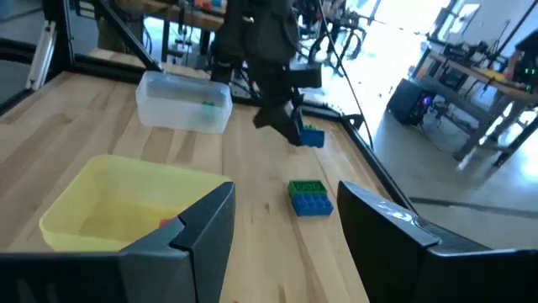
[request] Would at least one of these be false in the camera view: 'the blue block near (311, 204) is left of the gripper', 'the gripper is right of the blue block near (311, 204)'?
[reply] yes
[request] Suppose I mirror this picture across its vertical axis. Would the yellow tray near (126, 193) then appear on the left or right?
[reply] right
